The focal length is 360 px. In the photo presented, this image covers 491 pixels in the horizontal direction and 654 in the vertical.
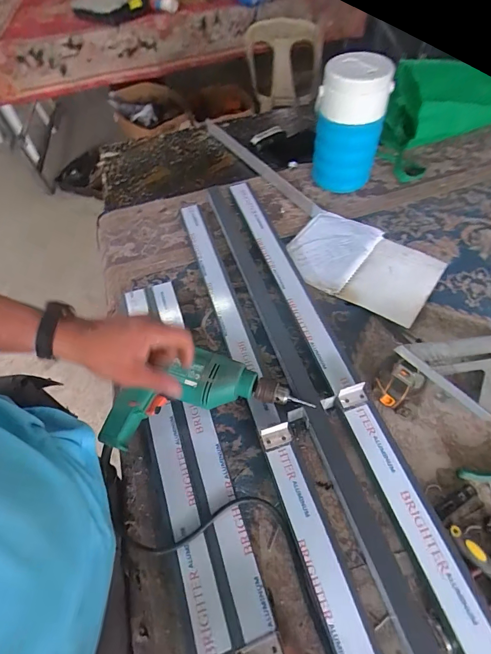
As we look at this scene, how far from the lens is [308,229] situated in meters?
0.798

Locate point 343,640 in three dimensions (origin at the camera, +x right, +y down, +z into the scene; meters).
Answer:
(0.106, 0.341, 0.388)

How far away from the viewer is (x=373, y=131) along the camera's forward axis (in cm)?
75.1

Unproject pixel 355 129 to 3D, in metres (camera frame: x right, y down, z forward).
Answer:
(0.228, -0.410, 0.739)

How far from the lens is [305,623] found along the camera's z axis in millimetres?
420

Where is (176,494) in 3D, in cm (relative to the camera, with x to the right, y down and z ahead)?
(-9.3, 22.7, 48.4)

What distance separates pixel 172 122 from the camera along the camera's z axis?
6.597 feet

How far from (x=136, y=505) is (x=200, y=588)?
0.141 metres

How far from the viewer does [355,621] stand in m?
0.395

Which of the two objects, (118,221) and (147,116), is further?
(147,116)

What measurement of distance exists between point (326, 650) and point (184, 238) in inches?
28.80

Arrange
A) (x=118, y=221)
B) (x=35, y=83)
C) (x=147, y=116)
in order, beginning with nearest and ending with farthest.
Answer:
(x=118, y=221), (x=35, y=83), (x=147, y=116)

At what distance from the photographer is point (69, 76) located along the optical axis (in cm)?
183.3

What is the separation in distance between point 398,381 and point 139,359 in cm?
37.4

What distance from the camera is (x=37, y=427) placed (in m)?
0.388

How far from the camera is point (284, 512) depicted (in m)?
0.479

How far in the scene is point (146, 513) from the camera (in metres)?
0.495

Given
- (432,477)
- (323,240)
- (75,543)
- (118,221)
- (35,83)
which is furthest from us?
(35,83)

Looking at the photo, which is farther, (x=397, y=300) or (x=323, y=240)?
(x=323, y=240)

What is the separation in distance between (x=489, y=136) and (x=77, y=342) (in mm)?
1170

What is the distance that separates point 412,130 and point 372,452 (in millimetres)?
1012

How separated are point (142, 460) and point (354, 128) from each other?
75.0 centimetres

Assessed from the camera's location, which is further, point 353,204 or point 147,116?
point 147,116
